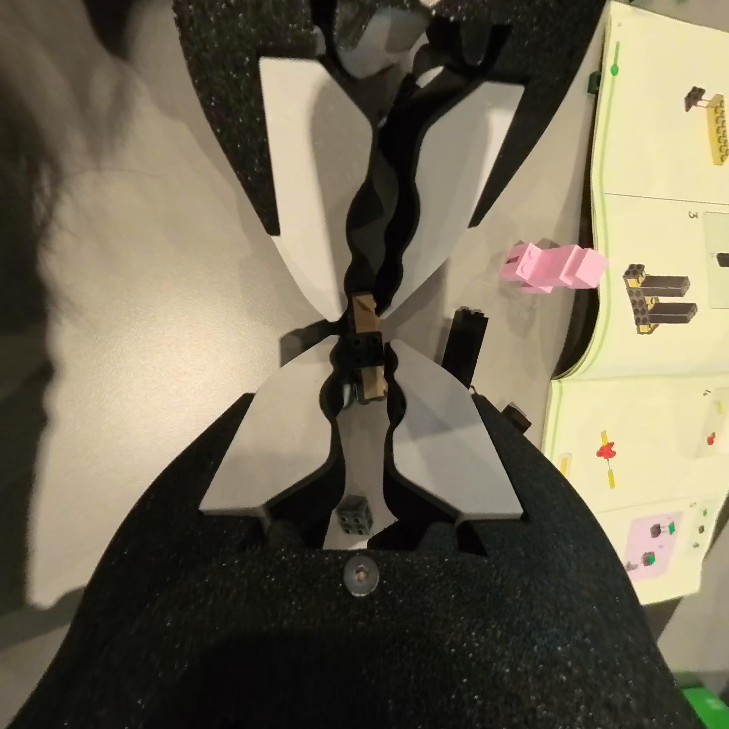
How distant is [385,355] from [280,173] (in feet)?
0.22

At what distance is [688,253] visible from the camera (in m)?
0.17

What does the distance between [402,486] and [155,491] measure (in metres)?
0.05

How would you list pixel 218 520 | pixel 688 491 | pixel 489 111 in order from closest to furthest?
1. pixel 218 520
2. pixel 489 111
3. pixel 688 491

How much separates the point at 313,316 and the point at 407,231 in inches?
2.43

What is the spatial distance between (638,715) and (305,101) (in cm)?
11.7

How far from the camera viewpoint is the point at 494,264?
163 mm

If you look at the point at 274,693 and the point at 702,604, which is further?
the point at 702,604

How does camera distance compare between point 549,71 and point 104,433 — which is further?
point 104,433

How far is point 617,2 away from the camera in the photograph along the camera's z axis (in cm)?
14.6

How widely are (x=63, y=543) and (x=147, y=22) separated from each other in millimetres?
221

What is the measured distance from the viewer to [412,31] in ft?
0.26

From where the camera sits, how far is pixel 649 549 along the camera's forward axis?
24.2cm

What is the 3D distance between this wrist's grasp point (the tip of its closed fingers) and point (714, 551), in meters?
0.37

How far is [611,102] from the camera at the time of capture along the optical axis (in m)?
0.15

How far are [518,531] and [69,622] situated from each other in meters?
0.22

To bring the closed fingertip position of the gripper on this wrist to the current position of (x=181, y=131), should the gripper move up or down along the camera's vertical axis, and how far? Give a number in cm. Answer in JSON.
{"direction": "up", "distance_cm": 8.2}

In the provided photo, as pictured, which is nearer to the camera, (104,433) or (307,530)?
(104,433)

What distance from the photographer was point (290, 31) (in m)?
0.06

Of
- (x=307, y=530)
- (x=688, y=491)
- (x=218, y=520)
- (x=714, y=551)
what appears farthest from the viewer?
(x=714, y=551)

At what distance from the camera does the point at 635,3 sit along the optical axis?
149mm

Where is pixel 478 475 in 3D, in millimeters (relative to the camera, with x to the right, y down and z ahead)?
(26, 26, 70)

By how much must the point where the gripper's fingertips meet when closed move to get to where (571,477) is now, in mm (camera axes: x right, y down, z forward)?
(140, 86, 63)

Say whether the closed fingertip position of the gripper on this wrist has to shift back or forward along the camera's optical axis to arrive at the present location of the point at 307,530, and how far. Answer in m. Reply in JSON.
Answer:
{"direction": "forward", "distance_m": 0.029}

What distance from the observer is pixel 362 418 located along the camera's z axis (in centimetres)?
16.5

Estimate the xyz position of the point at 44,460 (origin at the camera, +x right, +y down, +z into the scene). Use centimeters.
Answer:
(-14.1, 4.3, 13.5)

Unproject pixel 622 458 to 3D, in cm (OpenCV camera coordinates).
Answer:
(17.9, 6.5, 21.2)
